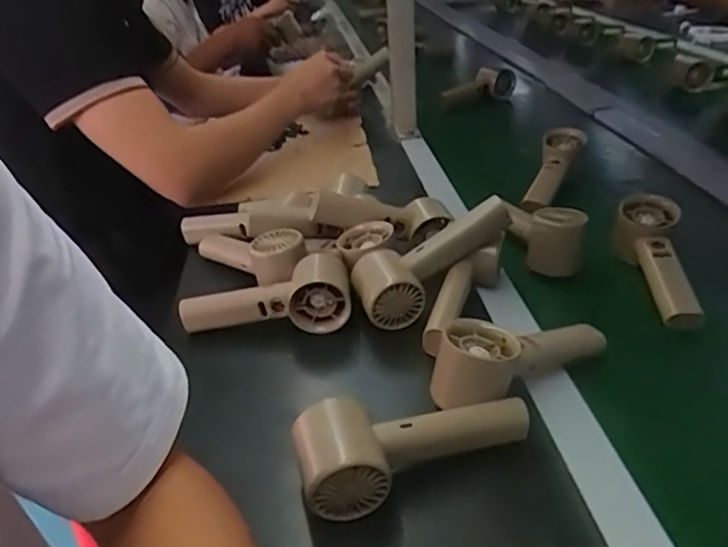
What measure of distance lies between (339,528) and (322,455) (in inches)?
1.98

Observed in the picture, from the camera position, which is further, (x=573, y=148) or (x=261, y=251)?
(x=573, y=148)

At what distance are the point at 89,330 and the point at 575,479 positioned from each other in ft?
1.014

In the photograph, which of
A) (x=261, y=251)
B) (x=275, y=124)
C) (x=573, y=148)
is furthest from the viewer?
(x=275, y=124)

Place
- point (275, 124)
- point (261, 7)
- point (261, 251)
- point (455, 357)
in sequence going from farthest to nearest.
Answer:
point (261, 7) > point (275, 124) > point (261, 251) > point (455, 357)

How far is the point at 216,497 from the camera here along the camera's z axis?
0.310 m

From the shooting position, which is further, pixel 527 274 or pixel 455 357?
pixel 527 274

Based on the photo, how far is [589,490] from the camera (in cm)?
38.7

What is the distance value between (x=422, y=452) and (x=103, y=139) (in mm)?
616

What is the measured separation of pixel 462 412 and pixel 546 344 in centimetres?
10.5

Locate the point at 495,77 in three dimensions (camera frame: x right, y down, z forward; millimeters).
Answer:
(249, -371, 1144)

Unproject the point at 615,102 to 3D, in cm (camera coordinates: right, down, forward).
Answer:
(47.4, -32.3, 113.8)

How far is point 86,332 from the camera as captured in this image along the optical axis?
27.3cm

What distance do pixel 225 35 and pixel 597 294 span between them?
121.3 centimetres

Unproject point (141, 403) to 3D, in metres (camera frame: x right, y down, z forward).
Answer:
(-0.110, 0.065, 0.300)

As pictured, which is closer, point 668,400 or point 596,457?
point 596,457

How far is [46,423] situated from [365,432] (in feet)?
0.648

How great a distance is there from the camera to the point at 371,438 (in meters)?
0.389

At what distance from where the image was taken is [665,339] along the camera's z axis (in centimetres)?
67.2

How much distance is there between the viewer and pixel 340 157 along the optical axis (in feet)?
3.056

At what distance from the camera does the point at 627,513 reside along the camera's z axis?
37.1cm

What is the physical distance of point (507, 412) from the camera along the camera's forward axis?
418 millimetres

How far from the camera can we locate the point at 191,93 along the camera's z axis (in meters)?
1.188
